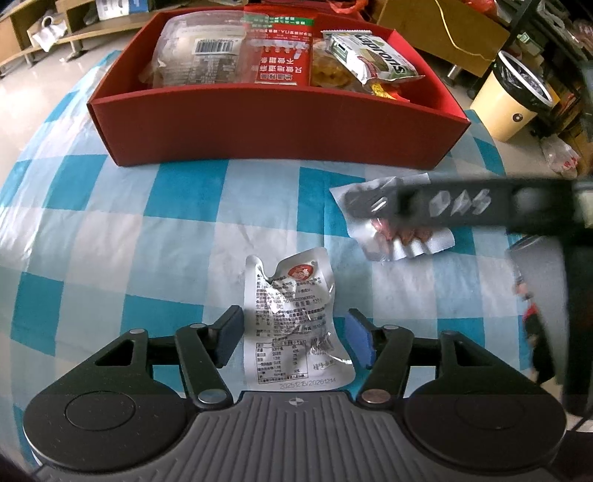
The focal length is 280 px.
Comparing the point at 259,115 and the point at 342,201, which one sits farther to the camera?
the point at 342,201

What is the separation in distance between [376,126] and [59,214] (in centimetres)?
25.9

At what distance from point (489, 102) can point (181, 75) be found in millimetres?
993

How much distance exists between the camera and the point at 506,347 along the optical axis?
0.19 m

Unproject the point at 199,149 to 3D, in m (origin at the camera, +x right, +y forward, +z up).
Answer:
(-0.071, 0.188, 0.075)

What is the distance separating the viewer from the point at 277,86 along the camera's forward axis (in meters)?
0.15

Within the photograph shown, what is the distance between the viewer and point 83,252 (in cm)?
15.8

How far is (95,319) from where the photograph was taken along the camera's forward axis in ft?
0.48

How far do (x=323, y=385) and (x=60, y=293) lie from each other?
19.3 cm

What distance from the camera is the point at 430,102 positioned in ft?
0.71

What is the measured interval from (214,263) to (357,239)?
101 millimetres

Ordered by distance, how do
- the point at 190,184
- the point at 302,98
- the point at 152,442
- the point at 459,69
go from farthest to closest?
the point at 459,69
the point at 190,184
the point at 302,98
the point at 152,442

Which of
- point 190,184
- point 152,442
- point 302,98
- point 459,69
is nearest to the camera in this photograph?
point 152,442

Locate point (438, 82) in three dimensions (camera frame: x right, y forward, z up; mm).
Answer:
(134, 200, 157)

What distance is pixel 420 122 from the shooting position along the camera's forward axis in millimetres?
179

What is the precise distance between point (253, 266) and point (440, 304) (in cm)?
14.4

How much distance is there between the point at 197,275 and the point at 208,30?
198 millimetres

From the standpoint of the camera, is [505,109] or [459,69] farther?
[459,69]

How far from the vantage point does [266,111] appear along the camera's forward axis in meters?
0.16

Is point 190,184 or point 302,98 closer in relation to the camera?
point 302,98

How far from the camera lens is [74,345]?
0.14 metres

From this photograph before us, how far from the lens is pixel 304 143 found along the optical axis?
197 millimetres

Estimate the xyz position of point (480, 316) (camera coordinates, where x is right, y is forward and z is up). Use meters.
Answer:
(0.159, 0.196, -0.056)
